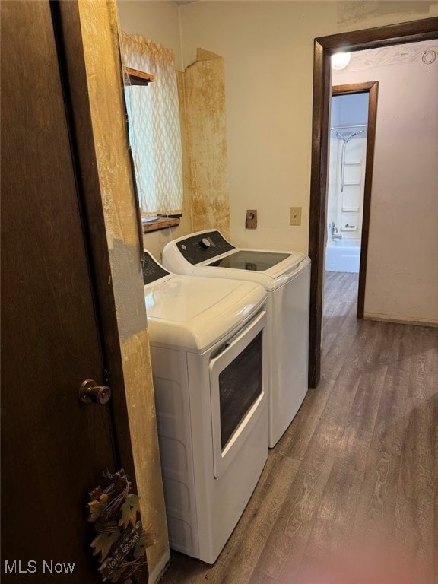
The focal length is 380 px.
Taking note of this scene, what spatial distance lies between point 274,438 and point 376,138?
9.10 feet

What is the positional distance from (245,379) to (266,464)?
2.17 feet

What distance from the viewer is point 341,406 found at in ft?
7.79

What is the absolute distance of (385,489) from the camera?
1.75 m

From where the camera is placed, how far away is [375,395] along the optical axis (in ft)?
8.14

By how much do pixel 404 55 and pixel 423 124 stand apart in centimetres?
57

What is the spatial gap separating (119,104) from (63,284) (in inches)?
19.8

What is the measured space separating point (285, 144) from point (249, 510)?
1.92 meters

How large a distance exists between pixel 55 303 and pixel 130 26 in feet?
5.53

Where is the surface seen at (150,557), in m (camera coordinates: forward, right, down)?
(1.32, -0.24, 0.92)

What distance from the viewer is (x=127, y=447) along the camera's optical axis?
1.06 meters

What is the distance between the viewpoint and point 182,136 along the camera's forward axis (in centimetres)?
238

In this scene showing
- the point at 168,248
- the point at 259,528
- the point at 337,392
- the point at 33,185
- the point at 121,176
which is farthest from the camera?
the point at 337,392

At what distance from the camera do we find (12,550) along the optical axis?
28.7 inches

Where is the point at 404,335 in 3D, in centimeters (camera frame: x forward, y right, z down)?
(335, 164, 39)

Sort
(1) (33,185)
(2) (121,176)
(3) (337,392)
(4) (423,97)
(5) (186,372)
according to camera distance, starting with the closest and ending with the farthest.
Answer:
(1) (33,185) < (2) (121,176) < (5) (186,372) < (3) (337,392) < (4) (423,97)

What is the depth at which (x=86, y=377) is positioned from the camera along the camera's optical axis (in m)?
0.88

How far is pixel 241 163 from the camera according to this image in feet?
7.79

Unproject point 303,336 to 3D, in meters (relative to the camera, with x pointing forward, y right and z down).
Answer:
(2.22, 0.49, 0.26)

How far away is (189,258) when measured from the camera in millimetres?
2062

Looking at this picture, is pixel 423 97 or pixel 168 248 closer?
pixel 168 248

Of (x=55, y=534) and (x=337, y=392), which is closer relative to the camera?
(x=55, y=534)

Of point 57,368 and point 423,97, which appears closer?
point 57,368
